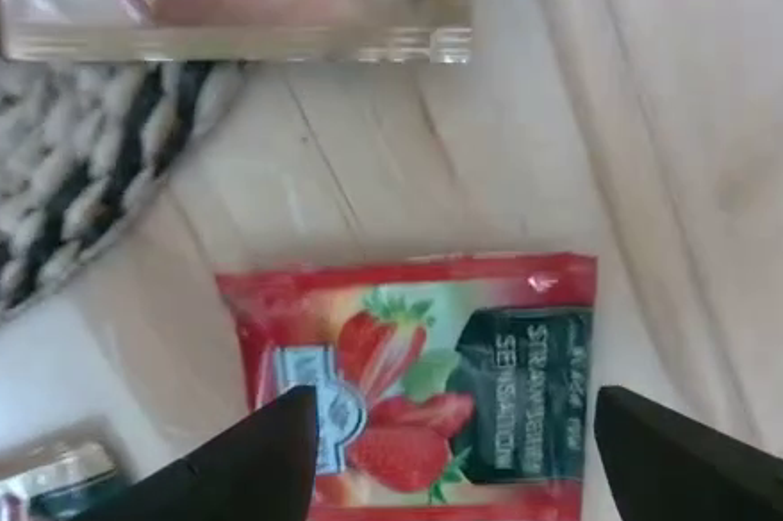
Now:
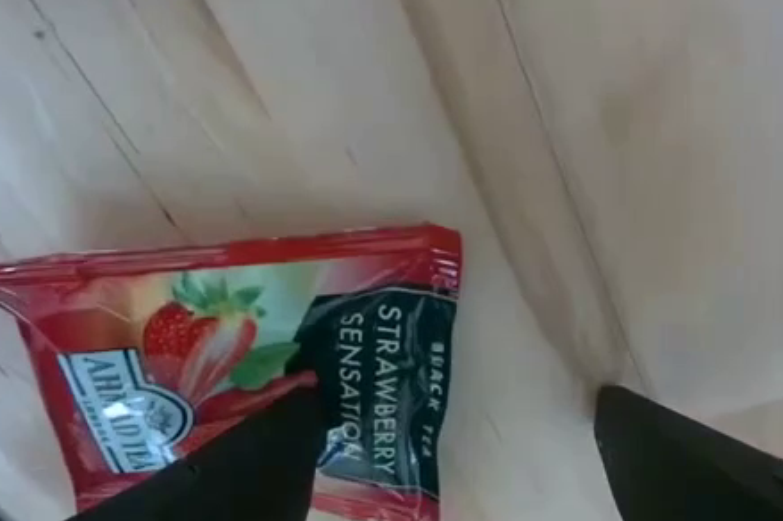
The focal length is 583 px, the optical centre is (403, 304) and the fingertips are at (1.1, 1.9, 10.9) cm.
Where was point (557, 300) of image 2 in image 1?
[679, 347]
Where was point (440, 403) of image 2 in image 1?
[580, 401]
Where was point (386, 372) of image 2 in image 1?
[534, 378]
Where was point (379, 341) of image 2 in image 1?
[529, 353]
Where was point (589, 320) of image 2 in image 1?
[706, 366]
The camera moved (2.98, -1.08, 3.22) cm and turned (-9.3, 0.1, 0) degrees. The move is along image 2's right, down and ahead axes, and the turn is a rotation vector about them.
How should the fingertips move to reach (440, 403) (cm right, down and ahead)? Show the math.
Same point in image 1: (580, 401)
Lens distortion: small
Corrected for the turn = (580, 401) rotated by (9.3, -0.1, 0) degrees = (576, 305)
Parallax in x = 576 - 440 = 136 px
Pixels from centre = 576 - 403 = 173 px
Depth = (focal length · move right - pixels from centre · move ahead) / parallax = (583 · 2.98 - 173 · 3.22) / 136 = (1737.34 - 557.06) / 136 = 1180.28 / 136 = 8.7 cm
Right of the camera = (x - centre x) · depth / focal length = (440 - 403) · 8.7 / 583 = 0.6 cm
Down from the camera = (y - centre y) · depth / focal length = (403 - 304) · 8.7 / 583 = 1.5 cm
From the fingertips = (right, down, depth) - fingertips = (0.6, 1.5, 8.7) - (1.1, 1.9, 10.9) = (-0.5, -0.4, -2.2) cm
If I closed now, would that point be between the fingertips? maybe
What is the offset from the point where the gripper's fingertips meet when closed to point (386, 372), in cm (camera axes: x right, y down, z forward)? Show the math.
Same point in image 1: (534, 378)
Lens distortion: small
Corrected for the turn = (534, 378) rotated by (9.3, -0.1, 0) degrees = (532, 283)
Parallax in x = 532 - 386 = 146 px
Pixels from centre = 532 - 403 = 129 px
Depth = (focal length · move right - pixels from centre · move ahead) / parallax = (583 · 2.98 - 129 · 3.22) / 146 = (1737.34 - 415.38) / 146 = 1321.96 / 146 = 9.1 cm
Right of the camera = (x - centre x) · depth / focal length = (386 - 403) · 9.1 / 583 = -0.3 cm
Down from the camera = (y - centre y) · depth / focal length = (372 - 304) · 9.1 / 583 = 1.1 cm
From the fingertips = (right, down, depth) - fingertips = (-0.3, 1.1, 9.1) - (1.1, 1.9, 10.9) = (-1.4, -0.8, -1.8) cm
If I closed now, would that point be between the fingertips? maybe
